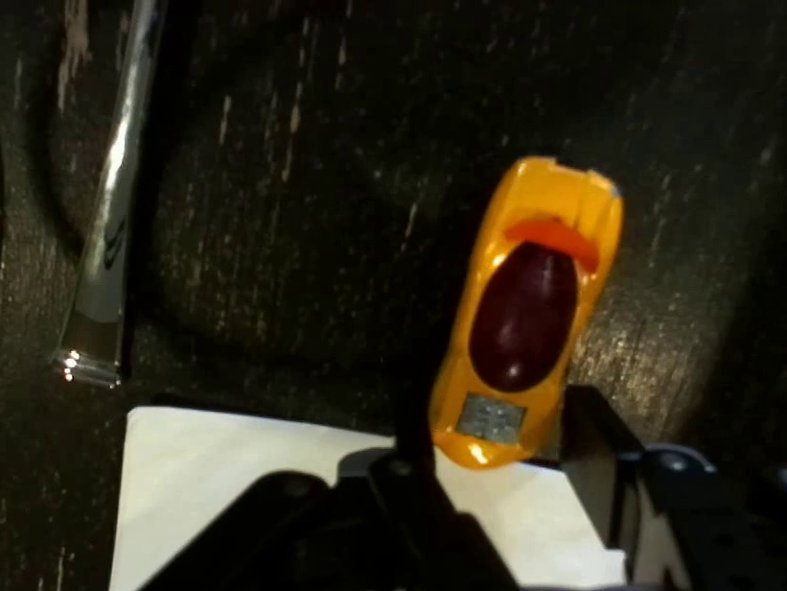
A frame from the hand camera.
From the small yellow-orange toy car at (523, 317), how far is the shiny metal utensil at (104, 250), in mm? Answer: 96 millimeters
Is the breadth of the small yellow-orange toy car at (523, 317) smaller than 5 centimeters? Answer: yes
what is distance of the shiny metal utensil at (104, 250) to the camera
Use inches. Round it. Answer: 6 inches
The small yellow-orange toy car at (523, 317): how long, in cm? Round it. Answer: 7 centimeters
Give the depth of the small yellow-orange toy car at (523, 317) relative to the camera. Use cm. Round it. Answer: 14 centimeters
